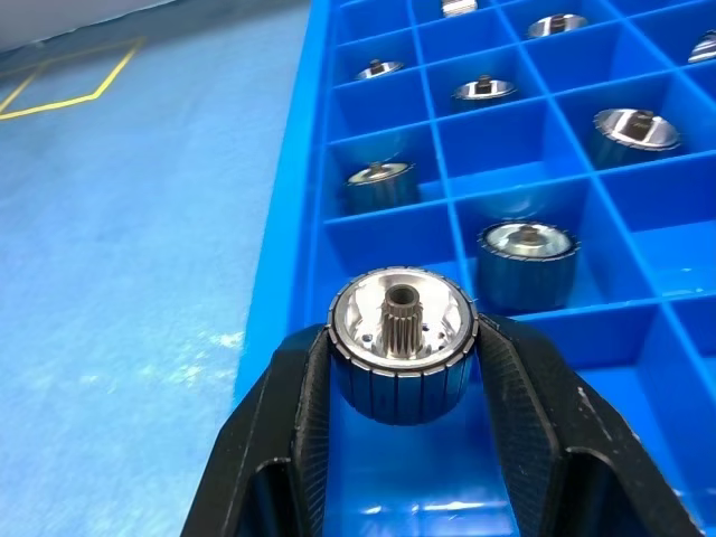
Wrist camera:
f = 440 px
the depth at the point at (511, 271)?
about 147mm
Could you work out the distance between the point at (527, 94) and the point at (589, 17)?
about 71mm
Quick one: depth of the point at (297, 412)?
about 70mm
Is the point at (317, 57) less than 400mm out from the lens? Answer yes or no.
yes
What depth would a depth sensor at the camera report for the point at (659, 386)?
about 123mm
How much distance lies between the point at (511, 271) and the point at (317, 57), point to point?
about 152mm
